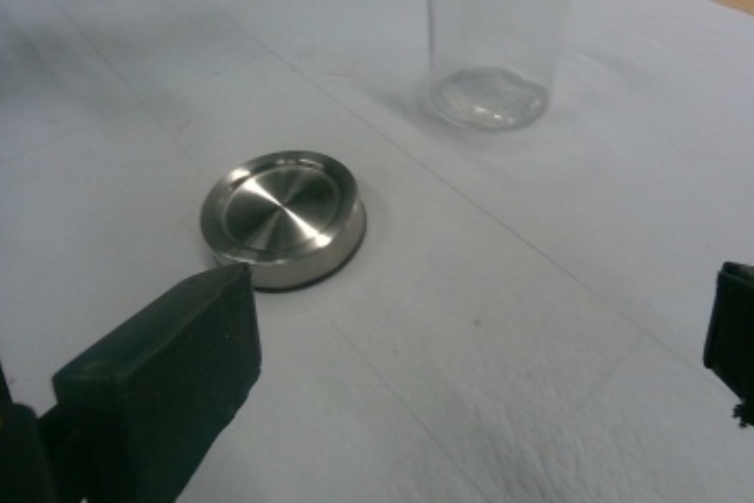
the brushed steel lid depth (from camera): 8.1 inches
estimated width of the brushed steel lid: 2.6 inches
